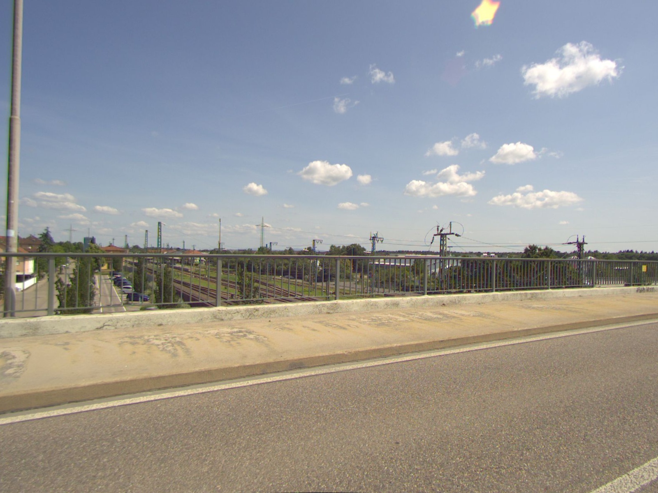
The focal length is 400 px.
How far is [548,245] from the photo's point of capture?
74.0 meters

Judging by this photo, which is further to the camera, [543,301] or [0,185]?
[543,301]

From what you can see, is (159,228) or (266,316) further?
(159,228)

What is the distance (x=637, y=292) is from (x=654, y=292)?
80 cm

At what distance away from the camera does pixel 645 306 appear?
33.3ft

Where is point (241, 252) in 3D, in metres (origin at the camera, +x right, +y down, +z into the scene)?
(-1.61, 0.10, 7.42)

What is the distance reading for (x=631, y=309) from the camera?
9.53 metres

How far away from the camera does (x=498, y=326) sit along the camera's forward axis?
7117 millimetres

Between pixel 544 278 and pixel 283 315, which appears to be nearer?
pixel 283 315

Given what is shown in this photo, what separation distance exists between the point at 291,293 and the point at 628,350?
5.61 meters

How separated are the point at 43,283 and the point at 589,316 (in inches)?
396

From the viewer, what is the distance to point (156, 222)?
2209 inches

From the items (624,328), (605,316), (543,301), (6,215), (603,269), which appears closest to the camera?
(6,215)

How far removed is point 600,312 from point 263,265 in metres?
7.39

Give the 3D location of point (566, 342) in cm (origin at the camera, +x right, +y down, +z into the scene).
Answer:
(391, 152, 672)

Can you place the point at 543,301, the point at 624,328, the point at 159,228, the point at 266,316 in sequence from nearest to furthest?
the point at 266,316 < the point at 624,328 < the point at 543,301 < the point at 159,228

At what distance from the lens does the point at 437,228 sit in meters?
34.8

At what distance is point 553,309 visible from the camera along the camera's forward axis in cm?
916

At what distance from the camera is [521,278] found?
11.8 meters

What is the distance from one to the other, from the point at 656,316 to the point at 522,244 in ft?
239

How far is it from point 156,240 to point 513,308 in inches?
2156

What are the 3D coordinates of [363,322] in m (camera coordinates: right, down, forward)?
(0.61, 1.29, 7.14)

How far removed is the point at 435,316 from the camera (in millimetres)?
7936
